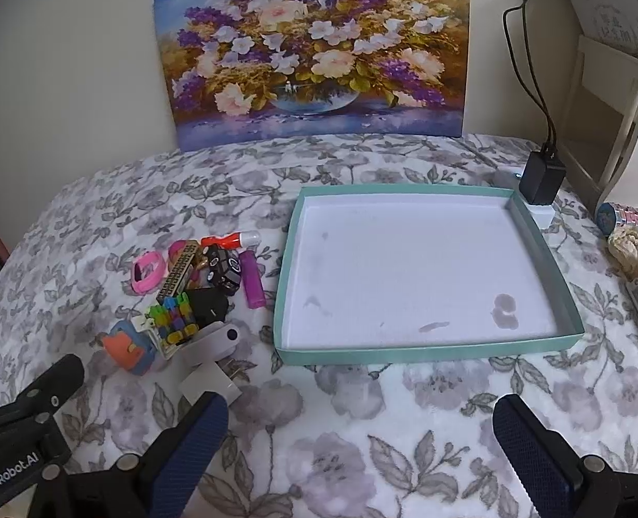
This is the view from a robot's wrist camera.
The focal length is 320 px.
Between pixel x=103, y=192 and the green tray at x=300, y=257, the one more in the foreground is the green tray at x=300, y=257.
The camera's distance to pixel x=222, y=127 comes out to 24.1 in.
Pixel x=515, y=183 is at a depth of 15.3 in.
